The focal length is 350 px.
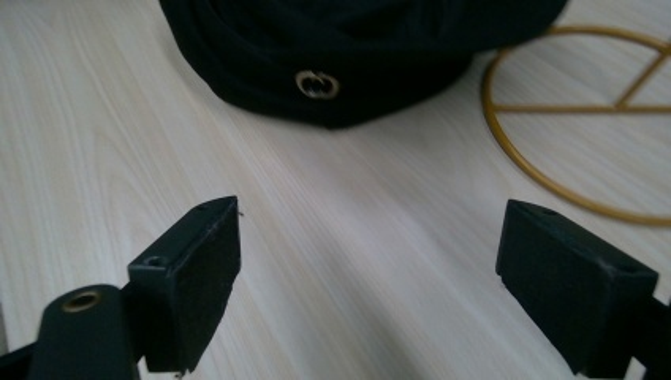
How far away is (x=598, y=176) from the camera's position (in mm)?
194

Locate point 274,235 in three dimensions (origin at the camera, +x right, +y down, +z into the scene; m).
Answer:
(-0.032, 0.024, 0.185)

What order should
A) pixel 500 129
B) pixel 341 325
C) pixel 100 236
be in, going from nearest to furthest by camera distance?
pixel 341 325 → pixel 100 236 → pixel 500 129

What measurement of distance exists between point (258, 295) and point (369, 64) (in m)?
0.131

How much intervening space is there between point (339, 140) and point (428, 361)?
13.0 centimetres

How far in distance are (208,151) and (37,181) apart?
0.105 m

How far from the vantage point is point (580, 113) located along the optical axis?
217 mm

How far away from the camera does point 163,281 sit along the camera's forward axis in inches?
2.43

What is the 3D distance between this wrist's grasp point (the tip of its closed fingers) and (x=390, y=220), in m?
0.078

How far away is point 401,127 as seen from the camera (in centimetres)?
21.7

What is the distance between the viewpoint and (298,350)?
0.512 feet

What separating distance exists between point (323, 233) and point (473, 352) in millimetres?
90

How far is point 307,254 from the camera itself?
0.179m

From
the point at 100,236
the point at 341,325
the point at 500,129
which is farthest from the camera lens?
the point at 500,129

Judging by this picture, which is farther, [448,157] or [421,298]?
[448,157]

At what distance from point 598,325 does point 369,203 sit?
132 mm

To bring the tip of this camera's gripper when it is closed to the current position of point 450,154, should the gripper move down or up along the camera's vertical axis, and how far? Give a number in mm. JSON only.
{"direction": "up", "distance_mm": 28}

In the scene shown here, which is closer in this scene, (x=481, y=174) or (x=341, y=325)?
(x=341, y=325)

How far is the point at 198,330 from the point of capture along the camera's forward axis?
72mm

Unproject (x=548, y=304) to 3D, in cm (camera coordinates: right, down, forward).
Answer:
(4.8, 2.6, 7.7)

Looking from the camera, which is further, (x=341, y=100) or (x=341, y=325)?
(x=341, y=100)

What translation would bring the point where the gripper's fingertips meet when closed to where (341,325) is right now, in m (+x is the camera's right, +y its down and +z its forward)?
(-0.006, 0.057, 0.049)

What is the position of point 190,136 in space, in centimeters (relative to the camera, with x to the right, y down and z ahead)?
(-9.2, -3.4, 22.0)

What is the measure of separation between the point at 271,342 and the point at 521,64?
0.241 meters

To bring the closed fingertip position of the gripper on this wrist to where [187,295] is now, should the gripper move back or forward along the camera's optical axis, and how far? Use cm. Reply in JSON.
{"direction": "back", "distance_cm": 4.5}

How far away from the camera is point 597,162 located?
0.199m

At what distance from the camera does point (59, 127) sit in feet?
0.754
